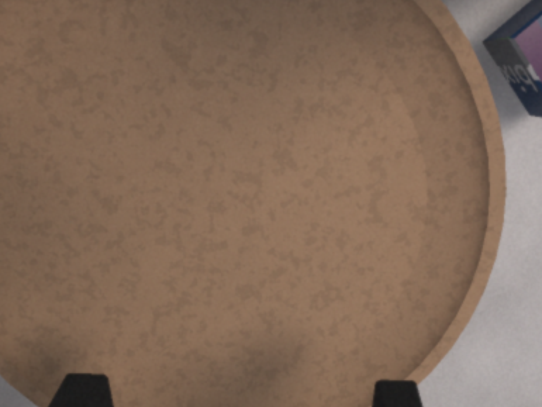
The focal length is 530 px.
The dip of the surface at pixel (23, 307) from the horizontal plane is 24 deg.
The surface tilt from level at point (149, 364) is 0 deg.
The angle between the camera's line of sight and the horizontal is 76 deg.
